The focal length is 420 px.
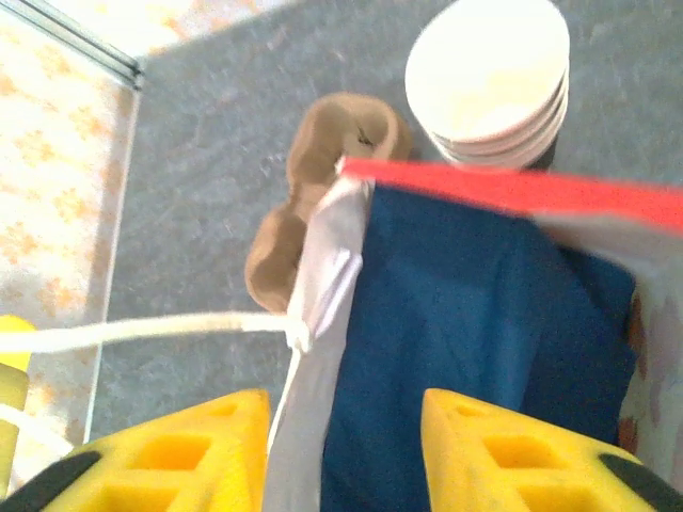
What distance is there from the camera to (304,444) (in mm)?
154

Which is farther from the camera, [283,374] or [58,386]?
[58,386]

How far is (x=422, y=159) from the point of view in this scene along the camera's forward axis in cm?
41.3

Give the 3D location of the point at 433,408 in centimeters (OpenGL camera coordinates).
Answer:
(1.8, -3.1, -8.3)

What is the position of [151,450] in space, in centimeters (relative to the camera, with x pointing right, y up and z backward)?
(-3.2, -3.3, -6.9)

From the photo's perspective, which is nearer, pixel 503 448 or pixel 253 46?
pixel 503 448

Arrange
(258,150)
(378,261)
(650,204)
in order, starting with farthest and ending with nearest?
(258,150)
(378,261)
(650,204)

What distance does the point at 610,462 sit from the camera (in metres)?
0.061

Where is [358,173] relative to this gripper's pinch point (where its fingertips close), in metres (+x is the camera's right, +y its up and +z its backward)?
(0.004, 0.062, -0.047)

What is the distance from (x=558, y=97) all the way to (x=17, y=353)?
31.2 cm

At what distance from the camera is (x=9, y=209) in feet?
1.903

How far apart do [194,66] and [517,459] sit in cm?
67.9

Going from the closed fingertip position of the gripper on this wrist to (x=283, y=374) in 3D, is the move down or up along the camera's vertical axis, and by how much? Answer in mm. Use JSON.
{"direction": "down", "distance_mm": 96}

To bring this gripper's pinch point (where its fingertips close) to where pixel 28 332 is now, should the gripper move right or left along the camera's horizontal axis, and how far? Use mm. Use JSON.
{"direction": "left", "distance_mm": 161}

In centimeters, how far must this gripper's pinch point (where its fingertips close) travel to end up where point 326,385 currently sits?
7.2

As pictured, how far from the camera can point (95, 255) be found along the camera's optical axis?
2.246ft

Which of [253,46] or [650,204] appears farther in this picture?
[253,46]

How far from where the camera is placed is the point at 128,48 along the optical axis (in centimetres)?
69.4

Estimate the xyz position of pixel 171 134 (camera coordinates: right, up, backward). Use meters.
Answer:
(-0.258, 0.174, -0.612)

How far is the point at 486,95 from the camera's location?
229 mm

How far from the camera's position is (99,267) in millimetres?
689

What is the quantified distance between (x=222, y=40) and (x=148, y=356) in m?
0.455

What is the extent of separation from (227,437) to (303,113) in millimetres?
473

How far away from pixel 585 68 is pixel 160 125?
56.0 cm

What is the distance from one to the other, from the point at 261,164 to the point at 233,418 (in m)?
0.468

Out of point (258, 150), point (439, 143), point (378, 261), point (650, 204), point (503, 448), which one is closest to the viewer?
point (503, 448)

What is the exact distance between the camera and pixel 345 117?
394mm
